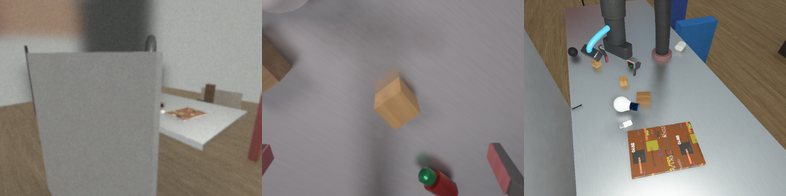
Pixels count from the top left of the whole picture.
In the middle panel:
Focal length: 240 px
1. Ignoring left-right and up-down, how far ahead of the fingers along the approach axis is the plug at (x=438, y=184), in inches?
Roughly 2.8 inches.
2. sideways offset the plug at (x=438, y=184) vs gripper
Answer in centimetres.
Right: 4.5 centimetres.
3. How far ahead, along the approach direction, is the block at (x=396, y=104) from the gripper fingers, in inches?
Roughly 2.5 inches.
